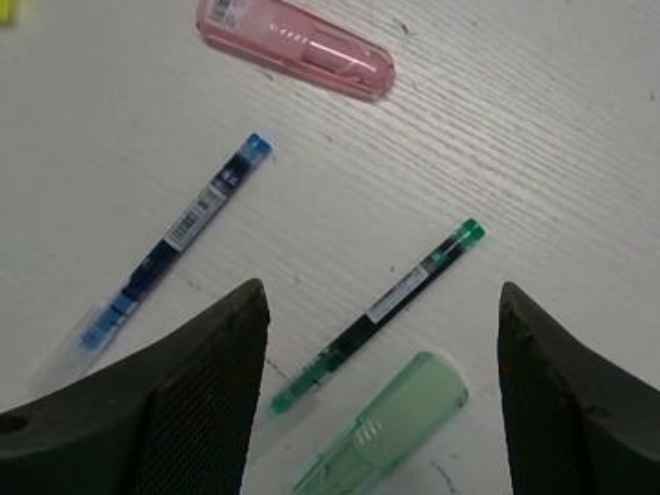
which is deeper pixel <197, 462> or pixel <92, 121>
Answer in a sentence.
Pixel <92, 121> is further away.
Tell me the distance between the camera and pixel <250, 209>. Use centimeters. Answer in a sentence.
The camera is 30.9cm from pixel <250, 209>.
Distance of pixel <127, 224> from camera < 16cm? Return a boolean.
False
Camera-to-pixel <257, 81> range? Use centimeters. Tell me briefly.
31.0cm or so.
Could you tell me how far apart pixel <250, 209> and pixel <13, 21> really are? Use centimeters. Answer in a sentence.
It comes to 13.4cm.
